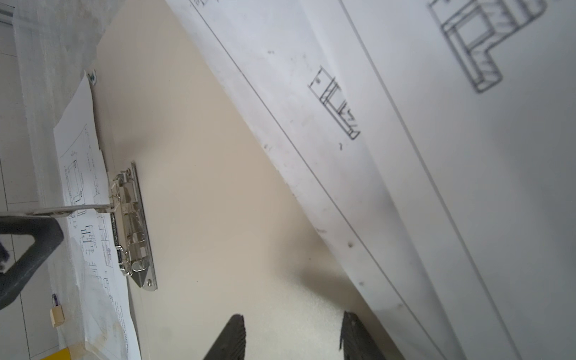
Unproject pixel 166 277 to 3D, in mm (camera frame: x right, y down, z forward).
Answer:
(-94, 71, 186)

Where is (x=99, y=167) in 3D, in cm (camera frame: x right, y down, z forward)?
(-20.1, -1.2, 26.1)

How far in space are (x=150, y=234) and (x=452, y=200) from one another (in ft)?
0.691

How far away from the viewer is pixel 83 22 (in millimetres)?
260

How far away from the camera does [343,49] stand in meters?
0.086

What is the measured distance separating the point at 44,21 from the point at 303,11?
46.7 cm

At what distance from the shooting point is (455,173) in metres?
0.070

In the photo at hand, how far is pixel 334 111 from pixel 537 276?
2.92 inches

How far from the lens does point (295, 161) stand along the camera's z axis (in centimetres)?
10.4

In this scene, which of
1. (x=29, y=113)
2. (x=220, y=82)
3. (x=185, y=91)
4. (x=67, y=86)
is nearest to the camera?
(x=220, y=82)

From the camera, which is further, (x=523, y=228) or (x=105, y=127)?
(x=105, y=127)

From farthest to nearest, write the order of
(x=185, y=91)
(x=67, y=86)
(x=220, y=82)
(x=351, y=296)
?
(x=67, y=86) > (x=185, y=91) > (x=220, y=82) > (x=351, y=296)

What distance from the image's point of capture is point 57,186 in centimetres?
40.8

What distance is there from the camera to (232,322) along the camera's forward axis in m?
0.086

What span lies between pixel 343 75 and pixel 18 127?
0.820 meters

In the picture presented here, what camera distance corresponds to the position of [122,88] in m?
0.209

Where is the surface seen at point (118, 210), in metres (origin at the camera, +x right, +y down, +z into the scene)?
(-0.159, 0.026, 0.228)

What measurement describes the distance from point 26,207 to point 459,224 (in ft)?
2.779

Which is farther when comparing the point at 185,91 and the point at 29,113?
the point at 29,113

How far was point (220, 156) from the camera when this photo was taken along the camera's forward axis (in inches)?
5.29

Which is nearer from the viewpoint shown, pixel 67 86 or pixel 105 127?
pixel 105 127

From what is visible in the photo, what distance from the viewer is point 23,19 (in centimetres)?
45.0

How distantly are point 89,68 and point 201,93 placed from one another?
0.205m
